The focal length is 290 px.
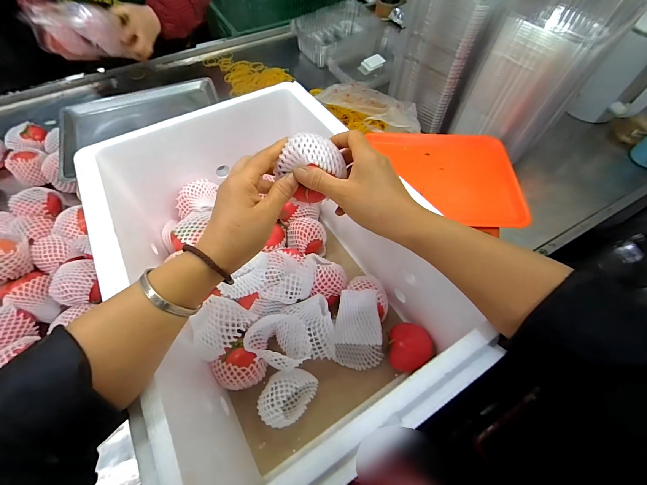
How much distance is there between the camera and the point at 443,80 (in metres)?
0.664

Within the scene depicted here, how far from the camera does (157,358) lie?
0.239m

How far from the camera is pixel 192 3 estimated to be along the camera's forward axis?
88.0cm

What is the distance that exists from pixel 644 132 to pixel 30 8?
157.4cm

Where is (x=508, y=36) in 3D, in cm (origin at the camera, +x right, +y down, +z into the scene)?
(33.8, -37.5, 53.0)

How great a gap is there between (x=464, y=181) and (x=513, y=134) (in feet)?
0.531

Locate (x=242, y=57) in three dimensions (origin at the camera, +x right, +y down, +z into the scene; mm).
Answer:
(-288, -655, 1032)

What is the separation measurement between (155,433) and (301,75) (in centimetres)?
113.0

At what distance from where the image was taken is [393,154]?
0.628 meters

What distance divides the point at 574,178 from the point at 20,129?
5.183 feet

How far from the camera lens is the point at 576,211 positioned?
0.720 metres

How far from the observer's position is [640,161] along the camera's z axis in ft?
2.629

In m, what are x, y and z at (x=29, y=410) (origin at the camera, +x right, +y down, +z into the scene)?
(-0.185, 0.106, 0.184)

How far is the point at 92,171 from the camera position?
15.25 inches

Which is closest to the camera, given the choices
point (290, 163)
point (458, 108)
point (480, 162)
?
point (290, 163)

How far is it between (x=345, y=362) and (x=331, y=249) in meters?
0.226

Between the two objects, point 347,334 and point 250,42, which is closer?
point 347,334

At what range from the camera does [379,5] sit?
3.875ft

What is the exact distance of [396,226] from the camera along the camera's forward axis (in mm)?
257

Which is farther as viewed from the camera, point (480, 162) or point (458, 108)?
point (458, 108)

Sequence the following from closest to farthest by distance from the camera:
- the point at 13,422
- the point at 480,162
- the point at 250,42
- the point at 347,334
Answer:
1. the point at 13,422
2. the point at 347,334
3. the point at 480,162
4. the point at 250,42

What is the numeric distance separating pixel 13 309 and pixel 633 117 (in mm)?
1521

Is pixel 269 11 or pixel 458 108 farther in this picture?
pixel 269 11
